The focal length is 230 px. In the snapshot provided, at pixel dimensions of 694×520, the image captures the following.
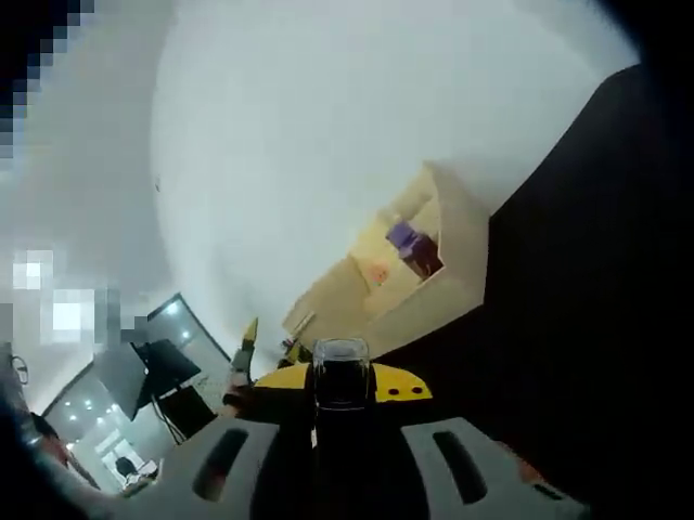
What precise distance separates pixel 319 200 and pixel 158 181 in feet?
4.66

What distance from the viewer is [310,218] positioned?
544 mm

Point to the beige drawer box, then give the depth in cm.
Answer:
[460,276], 18.3 cm

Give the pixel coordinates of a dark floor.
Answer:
(586, 271)

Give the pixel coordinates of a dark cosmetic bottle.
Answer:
(342,392)

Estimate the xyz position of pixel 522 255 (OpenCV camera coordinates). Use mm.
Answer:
(167, -4, 167)

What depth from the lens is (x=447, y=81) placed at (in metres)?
0.25

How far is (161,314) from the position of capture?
2.01 meters

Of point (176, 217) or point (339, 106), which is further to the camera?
point (176, 217)

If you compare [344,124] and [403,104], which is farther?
[344,124]

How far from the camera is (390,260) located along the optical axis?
1.146 feet

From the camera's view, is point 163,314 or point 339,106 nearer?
point 339,106

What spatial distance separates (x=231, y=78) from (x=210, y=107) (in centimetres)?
15.7

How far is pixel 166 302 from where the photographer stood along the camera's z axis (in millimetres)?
2112

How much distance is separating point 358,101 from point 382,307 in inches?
14.30

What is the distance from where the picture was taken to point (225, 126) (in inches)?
21.69

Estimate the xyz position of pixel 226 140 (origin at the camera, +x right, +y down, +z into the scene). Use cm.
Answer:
(-37.1, -37.2, 57.7)

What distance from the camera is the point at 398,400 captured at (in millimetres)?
76

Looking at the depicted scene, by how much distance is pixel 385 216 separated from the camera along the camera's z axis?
14.19 inches

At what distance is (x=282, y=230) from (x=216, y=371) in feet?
7.54
